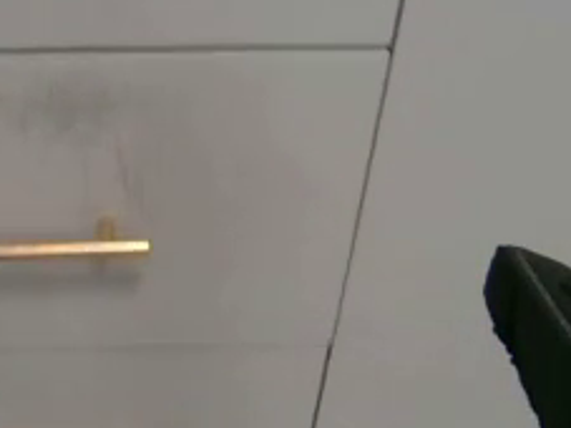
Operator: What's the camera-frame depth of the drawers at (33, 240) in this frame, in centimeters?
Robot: 49.7
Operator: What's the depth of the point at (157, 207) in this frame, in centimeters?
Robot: 50.0
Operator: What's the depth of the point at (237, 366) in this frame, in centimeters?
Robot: 60.5
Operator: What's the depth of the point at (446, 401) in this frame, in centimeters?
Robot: 67.5
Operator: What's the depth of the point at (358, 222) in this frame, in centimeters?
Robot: 53.9
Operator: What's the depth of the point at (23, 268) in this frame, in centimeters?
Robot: 51.0
